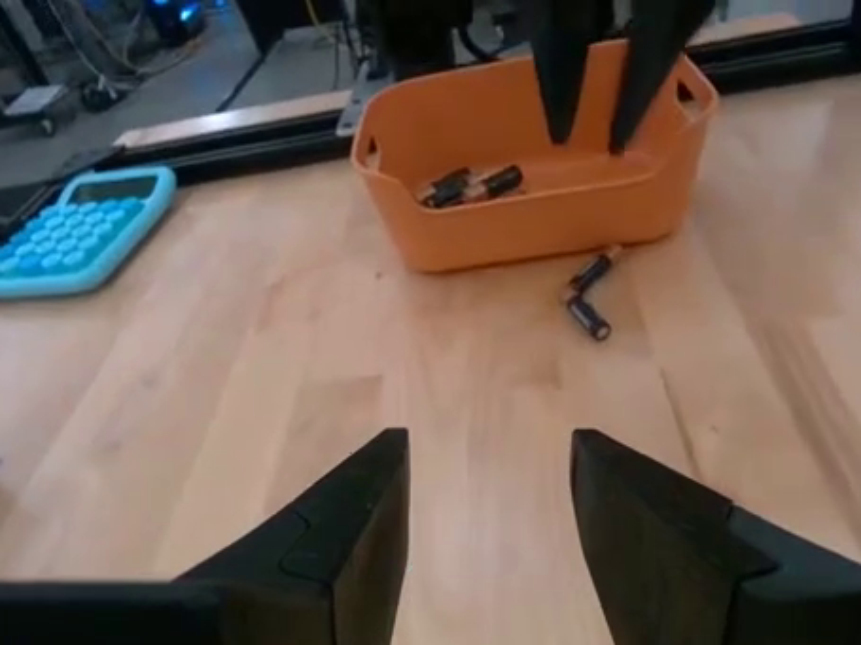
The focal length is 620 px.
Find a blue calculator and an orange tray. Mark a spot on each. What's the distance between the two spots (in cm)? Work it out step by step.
Blue calculator: pixel (67, 252), depth ≈ 45.3 cm
Orange tray: pixel (456, 120), depth ≈ 42.8 cm
Difference across the image ≈ 30.3 cm
Depth difference = 45.3 − 42.8 = 2.5 cm
Distance = √(difference across the image² + depth difference²) = √(30.3² + 2.5²) = 30.4 cm
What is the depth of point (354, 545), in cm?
6.4
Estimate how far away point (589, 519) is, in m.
0.101
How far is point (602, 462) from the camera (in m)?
0.094
